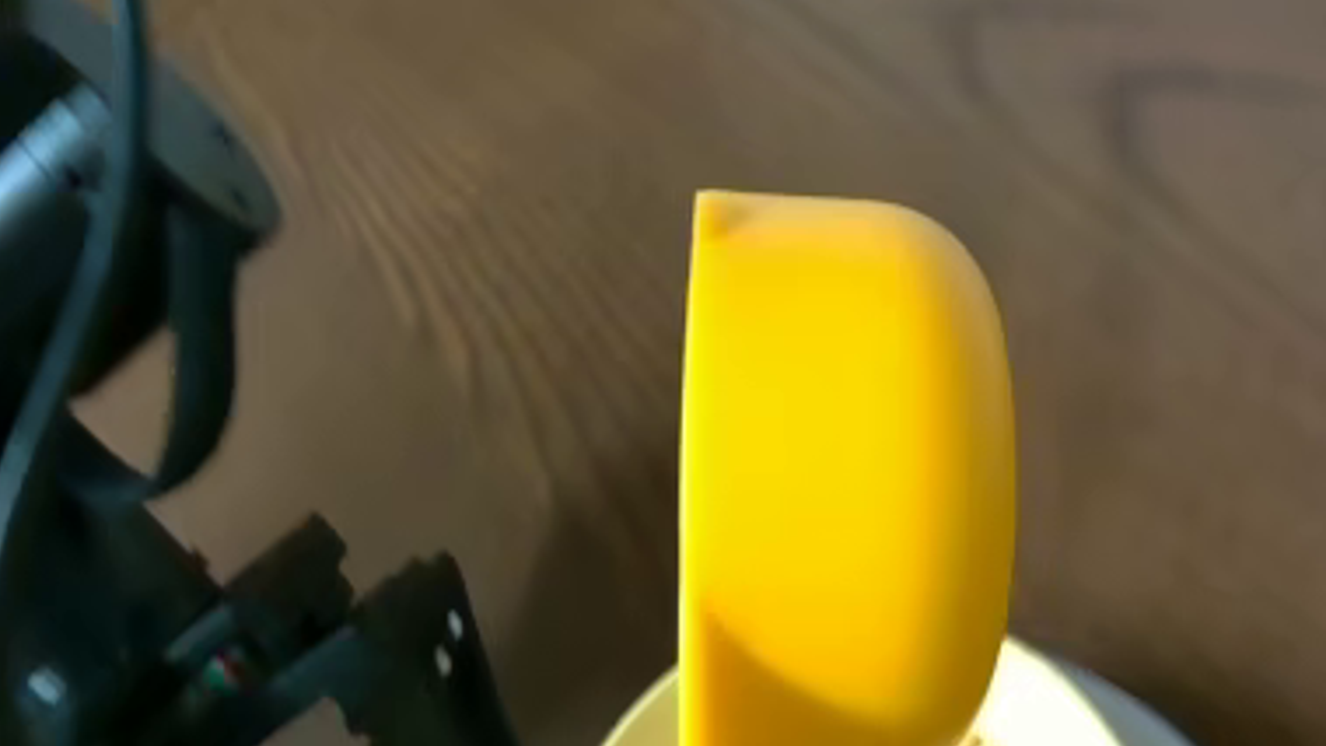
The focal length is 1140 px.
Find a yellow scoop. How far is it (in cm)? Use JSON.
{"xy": [848, 422], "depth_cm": 9.3}
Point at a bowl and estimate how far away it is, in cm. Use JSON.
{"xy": [1040, 723], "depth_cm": 22.2}
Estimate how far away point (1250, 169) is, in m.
0.358
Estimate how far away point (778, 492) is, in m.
0.092
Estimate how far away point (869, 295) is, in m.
0.097
